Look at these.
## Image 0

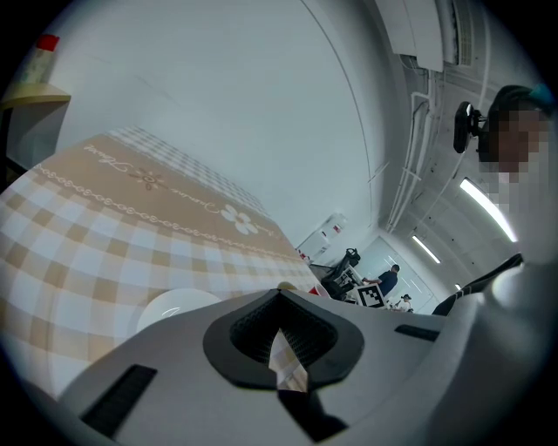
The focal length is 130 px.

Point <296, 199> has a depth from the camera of 1444mm.
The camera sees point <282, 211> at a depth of 1445mm.
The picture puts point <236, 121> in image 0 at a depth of 698mm.
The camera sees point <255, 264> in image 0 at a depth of 379mm.
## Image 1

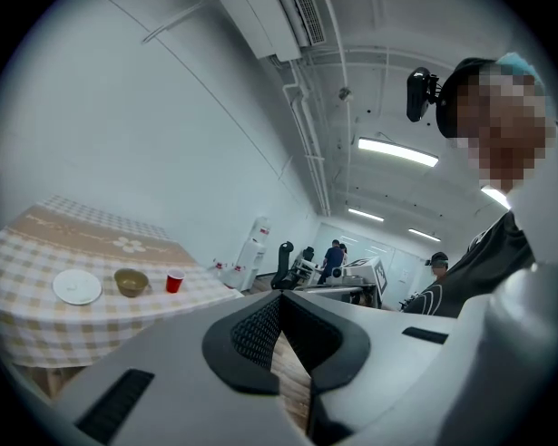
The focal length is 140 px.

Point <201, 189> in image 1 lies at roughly 1235mm from the camera.
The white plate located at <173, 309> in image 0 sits 131mm from the camera.
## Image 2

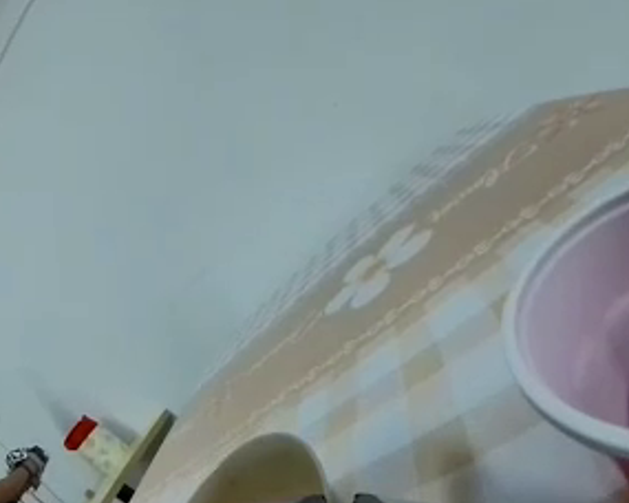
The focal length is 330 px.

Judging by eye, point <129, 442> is 1402mm from the camera.
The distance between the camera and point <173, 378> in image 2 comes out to 1247mm.
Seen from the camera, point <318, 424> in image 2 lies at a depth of 236mm.
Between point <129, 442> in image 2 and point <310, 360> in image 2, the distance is 1636mm.
